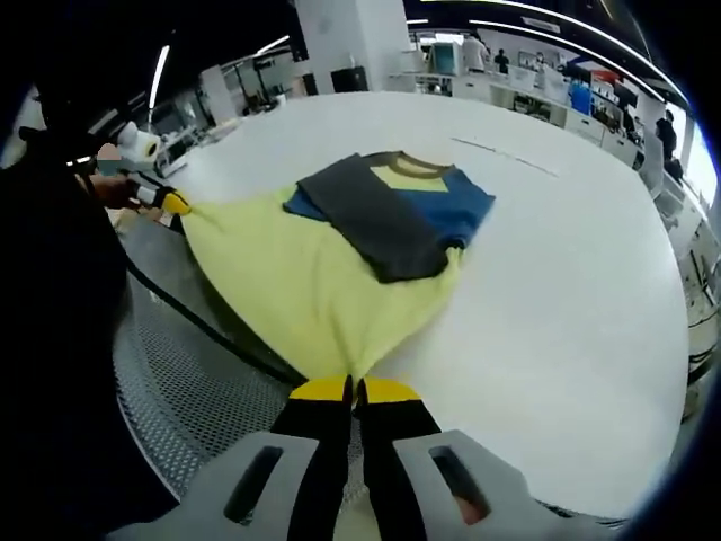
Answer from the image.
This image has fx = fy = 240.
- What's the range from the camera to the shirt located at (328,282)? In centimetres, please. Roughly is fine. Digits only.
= 24
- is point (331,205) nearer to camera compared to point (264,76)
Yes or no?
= Yes
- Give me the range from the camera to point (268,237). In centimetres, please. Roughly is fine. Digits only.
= 30
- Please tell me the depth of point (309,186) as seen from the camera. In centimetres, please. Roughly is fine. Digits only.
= 39
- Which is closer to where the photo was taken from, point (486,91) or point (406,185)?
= point (406,185)
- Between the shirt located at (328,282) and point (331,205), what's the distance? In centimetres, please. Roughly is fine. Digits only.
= 15
